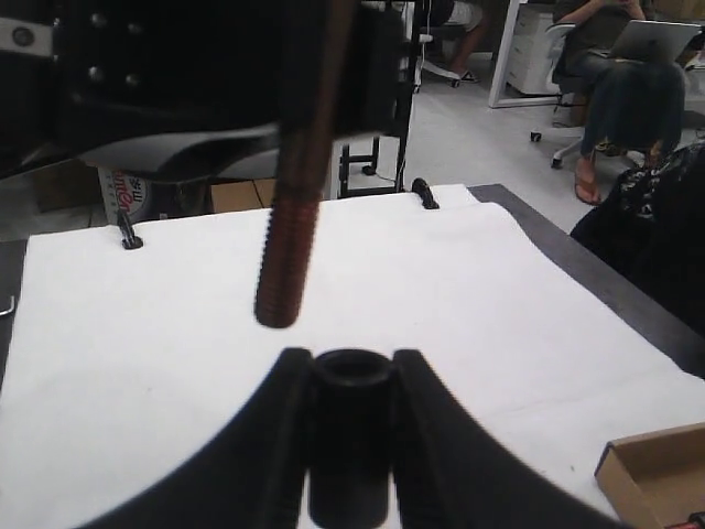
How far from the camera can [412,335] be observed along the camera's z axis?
21.32 inches

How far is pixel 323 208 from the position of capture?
753mm

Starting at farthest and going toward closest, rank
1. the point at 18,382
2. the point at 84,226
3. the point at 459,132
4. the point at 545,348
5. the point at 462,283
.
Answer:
the point at 459,132, the point at 84,226, the point at 462,283, the point at 545,348, the point at 18,382

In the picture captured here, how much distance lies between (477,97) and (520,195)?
4.665 ft

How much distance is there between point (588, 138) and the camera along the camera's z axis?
8.005ft

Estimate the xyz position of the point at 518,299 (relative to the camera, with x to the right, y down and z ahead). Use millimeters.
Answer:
(184, 65, 602)

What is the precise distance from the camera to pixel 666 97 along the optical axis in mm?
2242

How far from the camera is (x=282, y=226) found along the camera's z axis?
104 millimetres

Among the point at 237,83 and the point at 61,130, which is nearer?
the point at 237,83

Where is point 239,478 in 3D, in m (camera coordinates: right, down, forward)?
(-0.015, 0.030, 0.070)

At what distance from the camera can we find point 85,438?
42.2cm

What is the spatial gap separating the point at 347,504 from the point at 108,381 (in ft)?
1.397

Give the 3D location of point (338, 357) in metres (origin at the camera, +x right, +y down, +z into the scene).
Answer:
(-0.003, 0.024, 0.111)

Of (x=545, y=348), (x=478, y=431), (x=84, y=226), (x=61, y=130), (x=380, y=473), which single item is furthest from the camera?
(x=84, y=226)

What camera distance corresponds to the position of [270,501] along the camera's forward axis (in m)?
0.065

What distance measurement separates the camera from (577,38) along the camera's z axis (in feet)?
9.198

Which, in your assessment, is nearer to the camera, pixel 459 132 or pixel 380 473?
pixel 380 473

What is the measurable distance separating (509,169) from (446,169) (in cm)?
32.2

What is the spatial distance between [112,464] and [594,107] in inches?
97.50

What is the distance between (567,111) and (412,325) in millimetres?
3139

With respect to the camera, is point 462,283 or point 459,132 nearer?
point 462,283

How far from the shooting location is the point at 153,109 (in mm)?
121

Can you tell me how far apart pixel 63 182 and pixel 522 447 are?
6.435 ft
